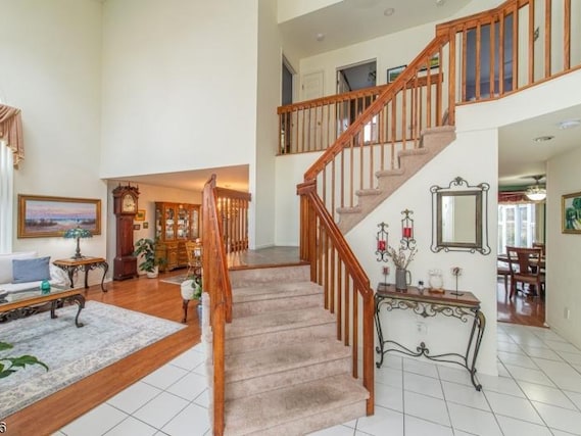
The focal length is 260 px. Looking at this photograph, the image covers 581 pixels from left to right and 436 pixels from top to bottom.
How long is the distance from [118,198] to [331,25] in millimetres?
6077

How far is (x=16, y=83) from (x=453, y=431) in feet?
26.0

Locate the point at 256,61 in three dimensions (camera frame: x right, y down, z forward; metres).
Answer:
(-0.56, -2.54, 4.26)

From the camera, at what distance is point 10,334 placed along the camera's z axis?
3.29 metres

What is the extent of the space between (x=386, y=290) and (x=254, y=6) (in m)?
4.73

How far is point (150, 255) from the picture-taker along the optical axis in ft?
22.1

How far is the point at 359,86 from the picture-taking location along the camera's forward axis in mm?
7048

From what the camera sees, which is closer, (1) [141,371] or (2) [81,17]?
(1) [141,371]

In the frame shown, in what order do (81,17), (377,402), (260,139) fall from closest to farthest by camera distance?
(377,402), (260,139), (81,17)

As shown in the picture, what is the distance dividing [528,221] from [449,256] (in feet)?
24.0

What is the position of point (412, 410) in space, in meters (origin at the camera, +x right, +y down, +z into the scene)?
(0.98, 1.57, 2.20)

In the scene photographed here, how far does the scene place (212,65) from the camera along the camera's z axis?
456cm

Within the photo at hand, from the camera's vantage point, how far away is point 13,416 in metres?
2.00

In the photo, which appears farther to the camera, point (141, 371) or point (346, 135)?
point (346, 135)

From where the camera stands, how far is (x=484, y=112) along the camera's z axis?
2785mm

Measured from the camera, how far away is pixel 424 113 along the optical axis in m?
4.99

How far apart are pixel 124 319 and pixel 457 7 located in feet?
25.8

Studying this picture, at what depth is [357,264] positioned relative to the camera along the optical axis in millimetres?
2352

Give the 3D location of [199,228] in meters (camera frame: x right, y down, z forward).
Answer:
(-3.01, 0.34, 8.50)

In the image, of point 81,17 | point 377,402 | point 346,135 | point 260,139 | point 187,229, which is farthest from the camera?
point 187,229

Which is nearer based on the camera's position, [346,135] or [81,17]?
[346,135]

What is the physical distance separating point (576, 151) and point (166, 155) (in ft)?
20.2

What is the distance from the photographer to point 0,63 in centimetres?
443
